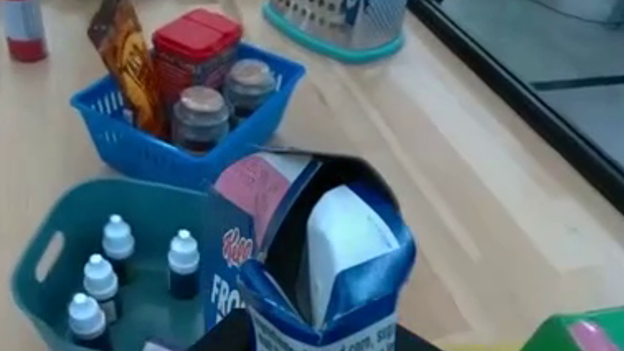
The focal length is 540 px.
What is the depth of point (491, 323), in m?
0.347
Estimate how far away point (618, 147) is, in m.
2.104
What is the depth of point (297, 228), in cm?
8.3
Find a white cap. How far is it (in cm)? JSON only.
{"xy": [182, 246], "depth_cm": 30.6}
